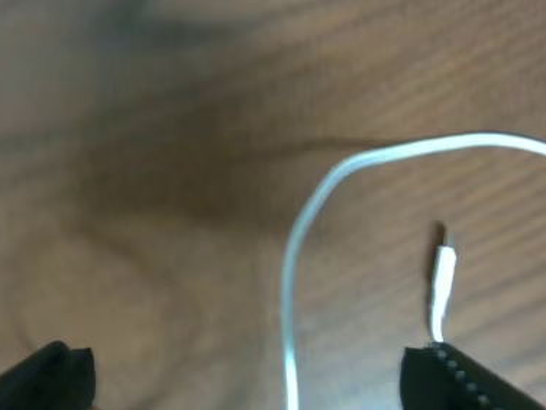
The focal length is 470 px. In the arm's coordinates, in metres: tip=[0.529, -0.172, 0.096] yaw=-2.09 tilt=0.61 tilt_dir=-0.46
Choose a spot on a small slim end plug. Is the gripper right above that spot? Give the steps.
Small slim end plug: pixel (442, 283)
Going straight down, the gripper lands at: (257, 323)
Error right in the image ~ 0.074 m
Error up in the image ~ 0.017 m
Image right, in the arm's axes = (cos(yaw), sin(yaw)) = (cos(-2.09), sin(-2.09)) = (-0.496, -0.868)
Image up, in the arm's axes = (-sin(yaw), cos(yaw)) = (0.868, -0.496)
Move = error right * image right + error up * image up = 0.074 * (-0.496, -0.868) + 0.017 * (0.868, -0.496) = (-0.022, -0.073) m
Target = tip + move = (0.529, -0.172) + (-0.022, -0.073) = (0.507, -0.245) m
Length of the move = sqrt((-0.022)**2 + (-0.073)**2) = 0.076 m
Lined up (within 0.02 m)? 0.076 >= 0.02, so no
